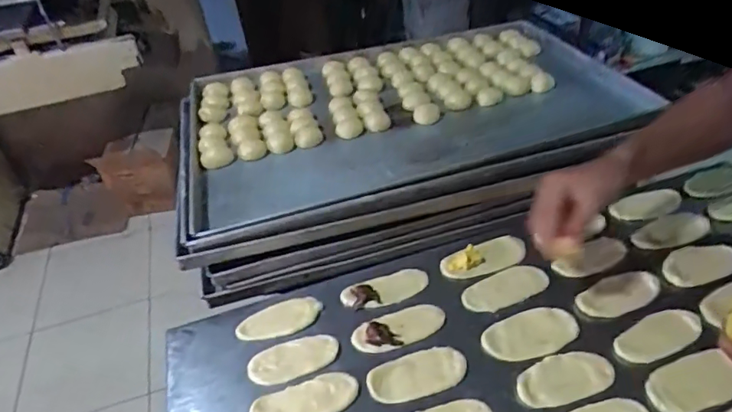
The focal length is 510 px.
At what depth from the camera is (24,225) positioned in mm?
1852

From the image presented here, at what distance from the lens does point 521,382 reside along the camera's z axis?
0.569m

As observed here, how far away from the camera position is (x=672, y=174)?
80.8cm

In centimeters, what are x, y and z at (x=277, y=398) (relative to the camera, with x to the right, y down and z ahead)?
(-10.0, 21.8, 57.4)

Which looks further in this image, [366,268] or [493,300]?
[366,268]

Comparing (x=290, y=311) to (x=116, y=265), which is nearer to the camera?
(x=290, y=311)

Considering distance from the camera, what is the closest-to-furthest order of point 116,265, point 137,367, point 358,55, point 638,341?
1. point 638,341
2. point 358,55
3. point 137,367
4. point 116,265

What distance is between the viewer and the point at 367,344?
2.031 ft

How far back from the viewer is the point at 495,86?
36.30 inches

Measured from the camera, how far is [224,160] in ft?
2.663

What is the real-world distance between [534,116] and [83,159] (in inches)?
63.77

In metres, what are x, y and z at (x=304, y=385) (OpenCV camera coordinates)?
(-0.071, 0.206, 0.582)

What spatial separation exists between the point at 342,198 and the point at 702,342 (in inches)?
18.44

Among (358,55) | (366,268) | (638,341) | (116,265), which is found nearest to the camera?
(638,341)

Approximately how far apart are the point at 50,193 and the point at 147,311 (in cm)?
60.1

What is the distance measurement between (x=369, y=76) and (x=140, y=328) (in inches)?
47.41

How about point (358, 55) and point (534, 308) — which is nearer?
point (534, 308)

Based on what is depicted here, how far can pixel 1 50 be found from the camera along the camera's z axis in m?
1.378

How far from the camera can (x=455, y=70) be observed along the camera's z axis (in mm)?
1050

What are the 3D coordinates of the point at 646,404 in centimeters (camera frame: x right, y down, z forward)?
(29.8, 21.1, 53.9)

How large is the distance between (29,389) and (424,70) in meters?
1.519

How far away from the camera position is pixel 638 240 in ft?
2.332

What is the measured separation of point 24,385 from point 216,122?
124.7 cm
